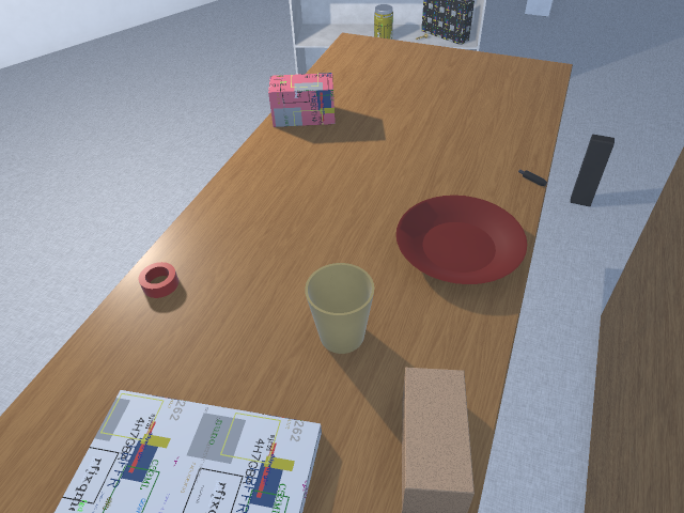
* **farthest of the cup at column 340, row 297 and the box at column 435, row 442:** cup
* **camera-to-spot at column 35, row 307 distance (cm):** 173.5
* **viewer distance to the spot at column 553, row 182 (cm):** 209.2
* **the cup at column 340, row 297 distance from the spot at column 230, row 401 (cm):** 17.9
